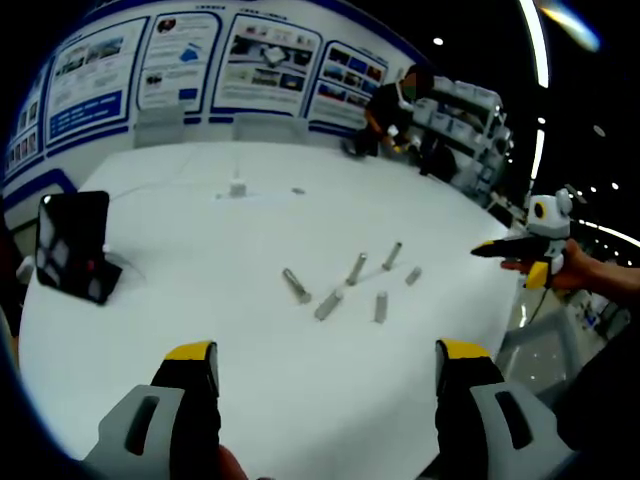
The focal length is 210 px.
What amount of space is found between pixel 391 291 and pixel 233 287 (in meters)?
0.247

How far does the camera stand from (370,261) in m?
0.390

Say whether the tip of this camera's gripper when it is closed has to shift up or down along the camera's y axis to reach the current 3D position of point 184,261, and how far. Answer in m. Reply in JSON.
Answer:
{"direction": "up", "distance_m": 0.034}

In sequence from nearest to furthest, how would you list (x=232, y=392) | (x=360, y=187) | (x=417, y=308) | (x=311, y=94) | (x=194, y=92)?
1. (x=232, y=392)
2. (x=417, y=308)
3. (x=360, y=187)
4. (x=194, y=92)
5. (x=311, y=94)

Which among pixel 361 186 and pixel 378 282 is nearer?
pixel 378 282

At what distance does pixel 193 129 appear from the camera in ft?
4.879

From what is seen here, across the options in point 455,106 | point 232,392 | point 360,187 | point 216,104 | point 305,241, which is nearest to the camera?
point 232,392

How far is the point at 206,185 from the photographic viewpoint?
1.510ft

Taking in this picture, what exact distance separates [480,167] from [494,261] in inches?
118.36

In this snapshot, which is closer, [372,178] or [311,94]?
[372,178]

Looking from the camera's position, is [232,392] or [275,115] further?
[275,115]

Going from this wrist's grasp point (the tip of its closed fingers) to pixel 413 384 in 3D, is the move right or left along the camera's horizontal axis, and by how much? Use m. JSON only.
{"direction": "right", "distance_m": 0.109}

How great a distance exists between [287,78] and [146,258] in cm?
215.5

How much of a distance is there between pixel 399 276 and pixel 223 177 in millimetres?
503

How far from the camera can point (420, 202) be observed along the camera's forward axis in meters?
0.814

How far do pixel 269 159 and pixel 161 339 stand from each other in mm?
701

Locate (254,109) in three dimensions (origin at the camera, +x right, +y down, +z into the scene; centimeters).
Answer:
(-67.3, -132.2, 168.8)

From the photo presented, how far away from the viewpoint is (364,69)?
1.864m

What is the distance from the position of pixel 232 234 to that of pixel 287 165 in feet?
1.494

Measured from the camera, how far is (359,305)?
0.978ft

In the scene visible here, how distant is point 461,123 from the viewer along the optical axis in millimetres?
1807

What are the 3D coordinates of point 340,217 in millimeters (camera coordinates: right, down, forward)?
(40, -65, 496)

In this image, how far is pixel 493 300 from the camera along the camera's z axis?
1.295 feet

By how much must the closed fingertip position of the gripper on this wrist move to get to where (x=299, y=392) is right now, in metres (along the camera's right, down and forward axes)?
(-0.028, 0.093, 0.063)

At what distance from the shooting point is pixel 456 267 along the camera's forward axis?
0.469 m

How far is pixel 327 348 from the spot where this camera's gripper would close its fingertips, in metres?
0.132

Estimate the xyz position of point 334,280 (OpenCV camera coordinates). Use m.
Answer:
(0.017, 0.055, 0.327)
